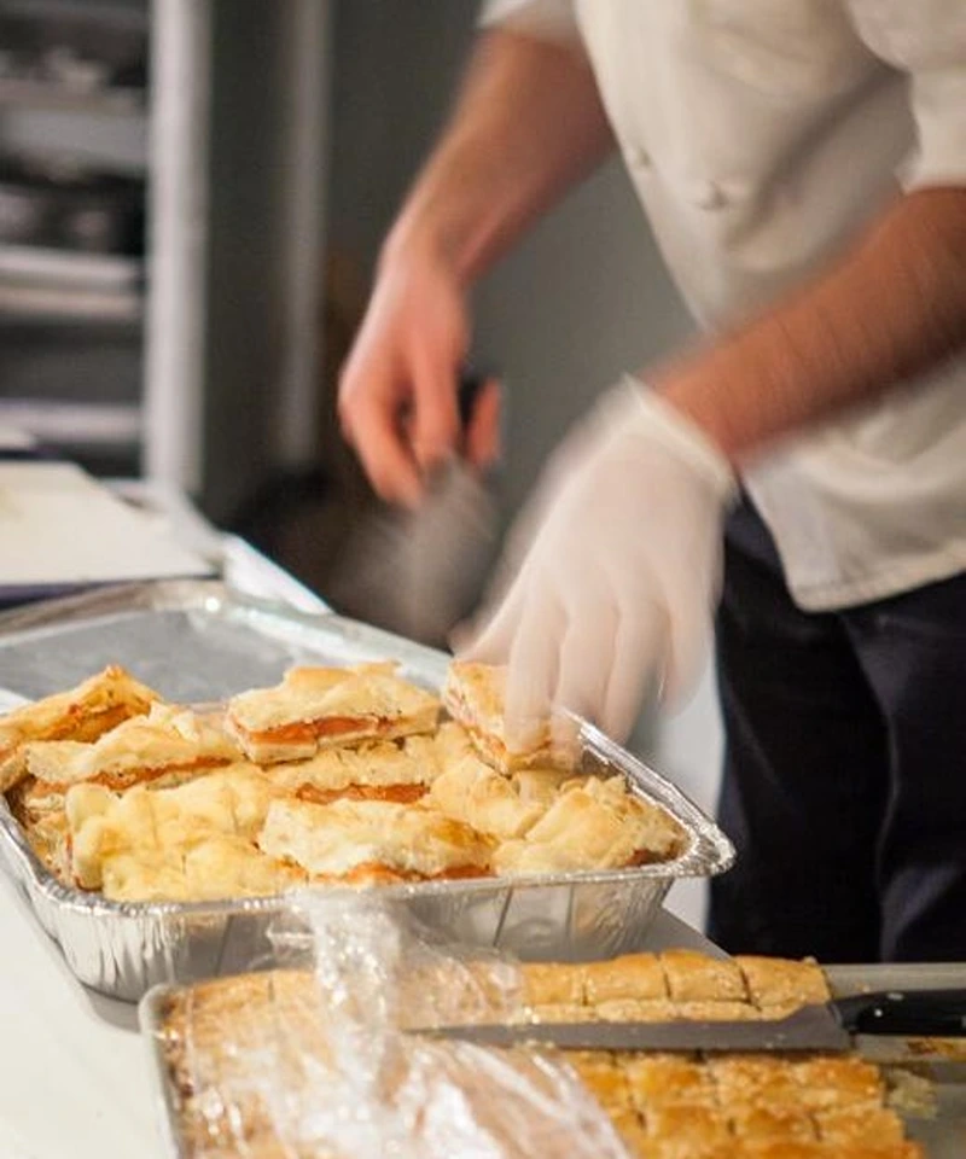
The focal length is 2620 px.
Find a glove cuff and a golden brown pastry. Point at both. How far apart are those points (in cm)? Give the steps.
Glove cuff: at (676, 435), depth ≈ 134.3 cm
Golden brown pastry: at (372, 840), depth ≈ 124.4 cm
Difference in the image plane ≈ 25.0 cm
Depth difference = 134.3 - 124.4 = 9.9 cm
Distance = √(difference in the image plane² + depth difference²) = √(25.0² + 9.9²) = 26.9 cm
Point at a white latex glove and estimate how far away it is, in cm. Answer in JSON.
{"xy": [610, 570], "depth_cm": 132.7}
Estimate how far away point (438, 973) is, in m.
1.169
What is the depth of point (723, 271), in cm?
175.4
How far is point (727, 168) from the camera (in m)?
1.689
